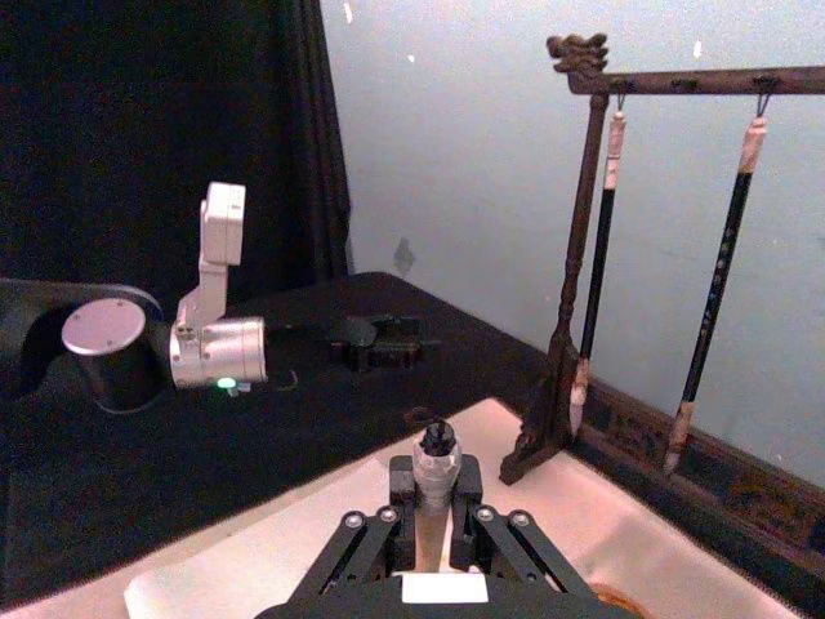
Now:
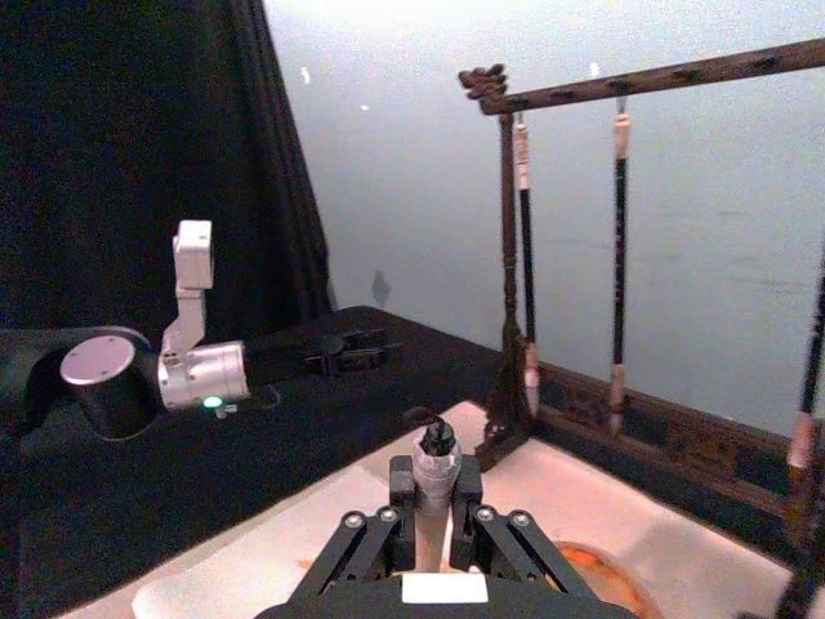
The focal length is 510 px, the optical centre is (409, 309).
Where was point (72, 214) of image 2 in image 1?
[83, 143]
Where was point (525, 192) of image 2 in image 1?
[610, 192]
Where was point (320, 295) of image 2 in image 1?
[337, 256]
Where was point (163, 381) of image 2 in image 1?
[174, 356]
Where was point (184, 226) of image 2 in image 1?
[214, 191]
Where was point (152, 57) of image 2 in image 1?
out of view
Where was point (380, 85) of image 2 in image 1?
[433, 36]
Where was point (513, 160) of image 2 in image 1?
[600, 151]
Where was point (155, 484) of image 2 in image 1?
[155, 452]
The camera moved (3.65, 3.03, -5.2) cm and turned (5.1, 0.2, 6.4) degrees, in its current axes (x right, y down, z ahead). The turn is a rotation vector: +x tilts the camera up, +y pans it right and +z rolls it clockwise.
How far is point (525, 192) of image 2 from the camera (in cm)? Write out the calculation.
Match in image 1: (610, 192)
Lens distortion: small
Corrected for the turn = (610, 192) rotated by (-5.1, -0.2, -6.4) degrees = (593, 218)
Parallax in x = 593 - 525 = 68 px
Pixels from centre = 593 - 409 = 184 px
Depth = (focal length * move right - pixels from centre * move ahead) / parallax = (510 * 3.65 - 184 * (-5.2)) / 68 = (1861.5 - (-956.8)) / 68 = 2818.3 / 68 = 41.4 cm
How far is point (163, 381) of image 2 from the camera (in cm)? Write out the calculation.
Match in image 1: (174, 356)
Lens distortion: small
Corrected for the turn = (174, 356) rotated by (-5.1, -0.2, -6.4) degrees = (178, 429)
Parallax in y = 429 - 381 = 48 px
Pixels from centre = 429 - 309 = 120 px
Depth = (focal length * move down - pixels from centre * move ahead) / parallax = (510 * 3.03 - 120 * (-5.2)) / 48 = (1545.3 - (-624)) / 48 = 2169.3 / 48 = 45.2 cm
